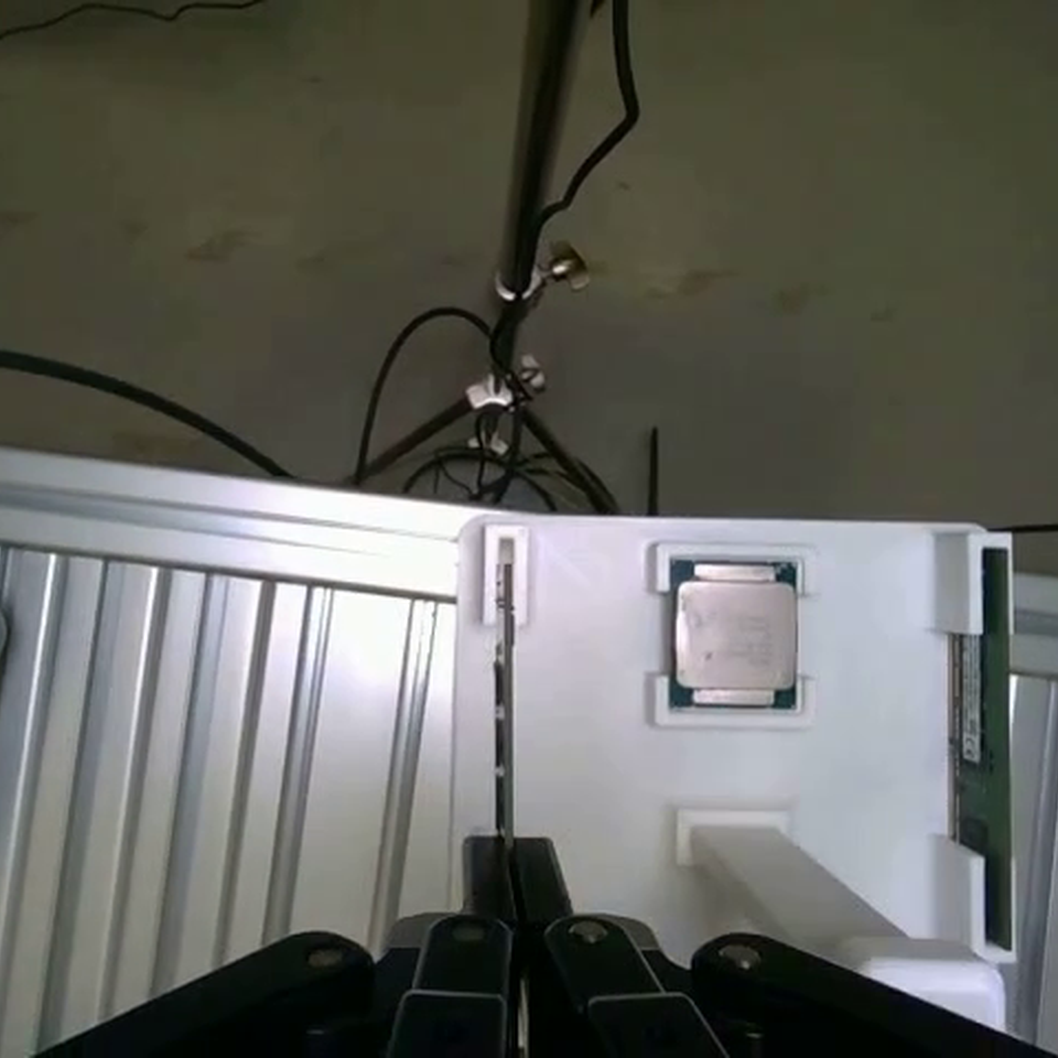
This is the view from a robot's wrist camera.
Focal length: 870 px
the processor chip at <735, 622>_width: 4.2 centimetres
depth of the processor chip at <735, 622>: 30.6 centimetres
